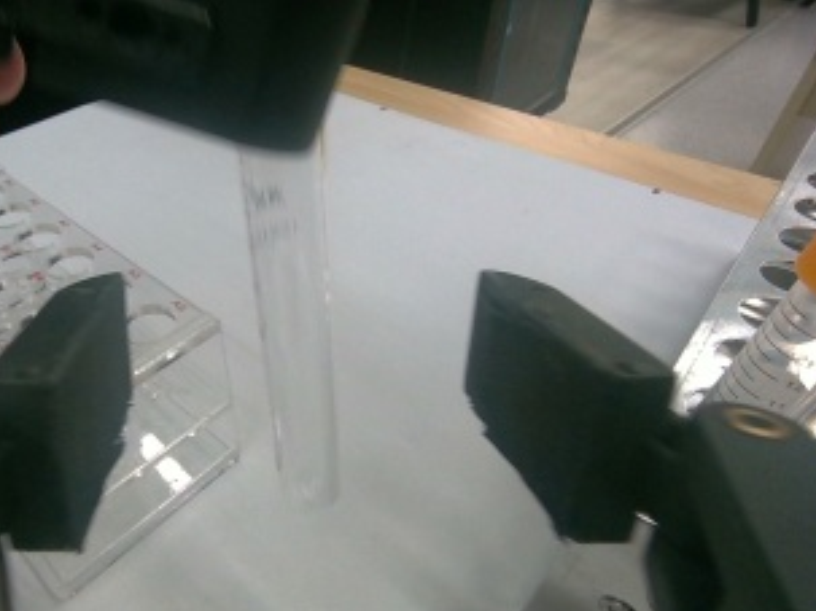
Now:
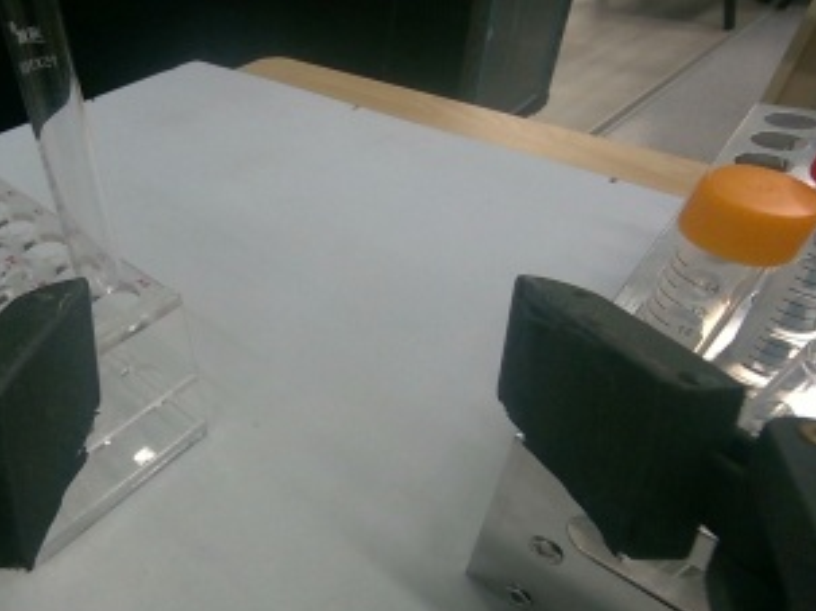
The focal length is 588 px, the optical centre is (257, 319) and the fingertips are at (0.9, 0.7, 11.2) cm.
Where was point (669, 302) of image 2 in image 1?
[777, 354]
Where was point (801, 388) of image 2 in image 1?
out of view
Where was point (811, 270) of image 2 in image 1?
out of view
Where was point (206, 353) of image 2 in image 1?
[241, 379]
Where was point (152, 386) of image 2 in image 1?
[186, 412]
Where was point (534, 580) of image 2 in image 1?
out of view
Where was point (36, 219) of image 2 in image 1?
[62, 231]
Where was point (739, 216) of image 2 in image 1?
out of view
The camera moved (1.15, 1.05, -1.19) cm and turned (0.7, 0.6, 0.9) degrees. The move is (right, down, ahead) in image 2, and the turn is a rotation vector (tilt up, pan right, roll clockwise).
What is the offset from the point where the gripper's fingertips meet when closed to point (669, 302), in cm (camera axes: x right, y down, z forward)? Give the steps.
Same point in image 1: (777, 354)
Lens distortion: small
Without the rotation = (777, 354) rotated by (-0.7, -0.6, -0.9) degrees = (767, 353)
Shift in x = 767 - 669 = 98 px
Pixels from centre = 767 - 257 = 510 px
Depth = (focal length × move right - pixels from centre × move ahead) / shift = (588 × 1.15 - 510 × (-1.19)) / 98 = (676.2 - (-606.9)) / 98 = 1283.1 / 98 = 13.1 cm
Right of the camera = (x - centre x) × depth / focal length = (669 - 257) × 13.1 / 588 = 9.2 cm
Down from the camera = (y - centre y) × depth / focal length = (302 - 319) × 13.1 / 588 = -0.4 cm
Offset = (right, down, depth) - fingertips = (9.2, -0.4, 13.1) - (0.9, 0.7, 11.2) = (8.3, -1.1, 1.9) cm
Between the fingers? no
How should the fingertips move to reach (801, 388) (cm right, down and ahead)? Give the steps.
Same point in image 1: out of view, so can't triangulate
Depth by eye ≈ 14.3 cm
Right of the camera ≈ 13.4 cm
Down from the camera ≈ 1.7 cm
Offset = (right, down, depth) - fingertips = (13.4, 1.7, 14.3) - (0.9, 0.7, 11.2) = (12.5, 1.0, 3.1) cm
Between the fingers? no
